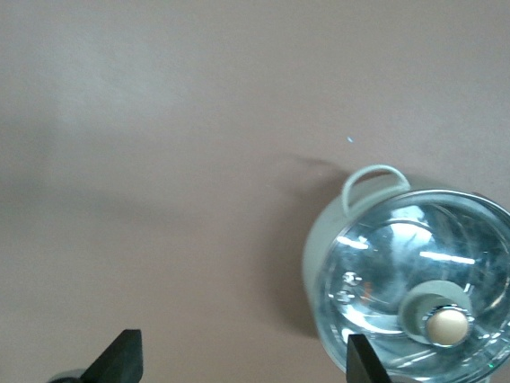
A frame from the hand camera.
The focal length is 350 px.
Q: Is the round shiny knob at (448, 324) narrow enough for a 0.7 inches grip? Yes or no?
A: no
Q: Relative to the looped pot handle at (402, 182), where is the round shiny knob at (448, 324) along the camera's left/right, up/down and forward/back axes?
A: 0.9 inches right, 5.2 inches down and 1.8 inches back
